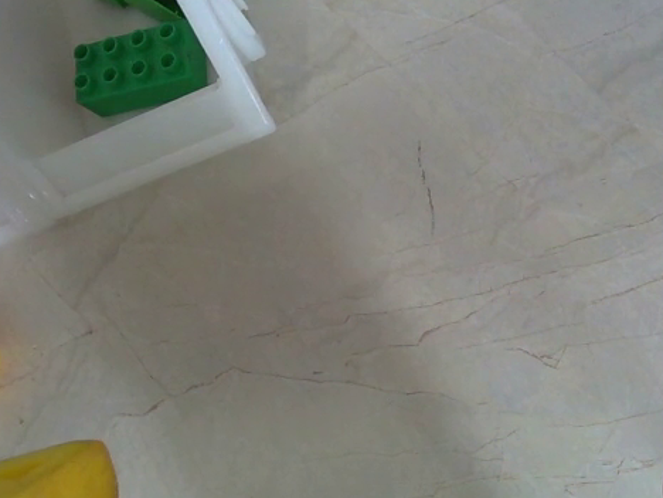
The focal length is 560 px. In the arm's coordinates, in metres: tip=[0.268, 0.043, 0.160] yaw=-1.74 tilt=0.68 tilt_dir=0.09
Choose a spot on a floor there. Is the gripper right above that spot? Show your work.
Floor there: pixel (394, 349)
Going straight down, the gripper lands at: (462, 408)
Gap right in the image: about -0.029 m
Gap up in the image: about 0.026 m
Image right, in the arm's axes = (cos(yaw), sin(yaw)) = (cos(-1.74), sin(-1.74)) = (-0.168, -0.986)
Image up, in the arm's axes = (-sin(yaw), cos(yaw)) = (0.986, -0.168)
Move = gap right * image right + gap up * image up = -0.029 * (-0.168, -0.986) + 0.026 * (0.986, -0.168) = (0.031, 0.024) m
Goal = tip + move = (0.268, 0.043) + (0.031, 0.024) = (0.299, 0.067) m
Length of the move = sqrt(0.031^2 + 0.024^2) = 0.039 m
Lined up (within 0.02 m)? 0.039 >= 0.02, so no
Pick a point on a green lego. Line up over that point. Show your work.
Green lego: pixel (152, 65)
Going straight down, the gripper lands at: (462, 408)
Gap right in the image: about -0.142 m
Gap up in the image: about 0.164 m
Image right, in the arm's axes = (cos(yaw), sin(yaw)) = (cos(-1.74), sin(-1.74)) = (-0.168, -0.986)
Image up, in the arm's axes = (-sin(yaw), cos(yaw)) = (0.986, -0.168)
Move = gap right * image right + gap up * image up = -0.142 * (-0.168, -0.986) + 0.164 * (0.986, -0.168) = (0.186, 0.112) m
Goal = tip + move = (0.268, 0.043) + (0.186, 0.112) = (0.454, 0.155) m
Length of the move = sqrt(0.186^2 + 0.112^2) = 0.217 m
Lined up before the move (within 0.02 m)? 0.217 >= 0.02, so no
